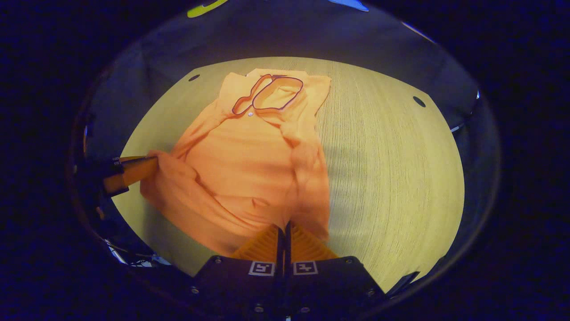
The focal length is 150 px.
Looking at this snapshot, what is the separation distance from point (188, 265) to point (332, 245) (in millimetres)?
205

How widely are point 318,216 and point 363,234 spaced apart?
63 mm

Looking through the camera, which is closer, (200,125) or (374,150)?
(374,150)

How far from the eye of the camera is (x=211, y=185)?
0.18m

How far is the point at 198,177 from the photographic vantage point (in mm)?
182

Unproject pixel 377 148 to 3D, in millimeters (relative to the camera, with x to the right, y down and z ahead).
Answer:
(142, -44, 182)

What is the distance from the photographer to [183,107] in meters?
0.27

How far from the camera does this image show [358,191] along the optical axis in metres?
0.16

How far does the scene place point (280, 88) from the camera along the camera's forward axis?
0.23 metres

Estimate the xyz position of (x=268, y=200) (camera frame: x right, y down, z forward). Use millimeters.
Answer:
(-15, 33, 164)

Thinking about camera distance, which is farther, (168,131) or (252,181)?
(168,131)

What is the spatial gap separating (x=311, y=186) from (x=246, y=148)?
101 millimetres

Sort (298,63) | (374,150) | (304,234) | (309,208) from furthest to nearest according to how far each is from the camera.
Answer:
(298,63)
(374,150)
(309,208)
(304,234)

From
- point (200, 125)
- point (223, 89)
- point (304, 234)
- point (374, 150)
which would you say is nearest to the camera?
point (304, 234)

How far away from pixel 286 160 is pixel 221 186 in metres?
0.09

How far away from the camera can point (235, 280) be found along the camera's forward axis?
5.3 cm

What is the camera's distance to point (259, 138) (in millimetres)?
196

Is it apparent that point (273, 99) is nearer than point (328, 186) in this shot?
No

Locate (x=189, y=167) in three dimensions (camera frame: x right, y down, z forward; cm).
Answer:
(-13.5, -1.2, 18.6)

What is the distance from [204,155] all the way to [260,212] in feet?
0.41

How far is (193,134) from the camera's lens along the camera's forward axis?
0.21 m

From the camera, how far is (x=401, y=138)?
185 mm

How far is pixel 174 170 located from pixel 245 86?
0.741 feet
